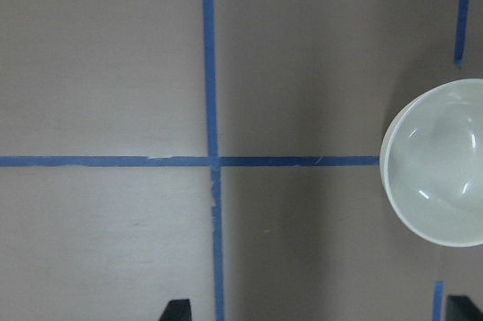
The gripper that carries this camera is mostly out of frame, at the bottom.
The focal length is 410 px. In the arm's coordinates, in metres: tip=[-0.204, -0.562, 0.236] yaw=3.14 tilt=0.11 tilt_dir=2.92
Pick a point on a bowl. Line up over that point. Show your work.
Bowl: at (464, 151)
Going straight down, the gripper lands at: (268, 179)
Error right in the picture ≈ 0.196 m
Error up in the picture ≈ 0.024 m
Picture right, in the arm's axes = (cos(yaw), sin(yaw)) = (cos(3.14), sin(3.14)) = (-1.000, 0.002)
Picture up, in the arm's axes = (-sin(yaw), cos(yaw)) = (-0.002, -1.000)
Move = error right × picture right + error up × picture up = 0.196 × (-1.000, 0.002) + 0.024 × (-0.002, -1.000) = (-0.196, -0.024) m
Target = tip + move = (-0.204, -0.562) + (-0.196, -0.024) = (-0.400, -0.586) m
Length of the move = √((-0.196)² + (-0.024)²) = 0.197 m
Already lined up (within 0.02 m)? 0.197 ≥ 0.02, so no
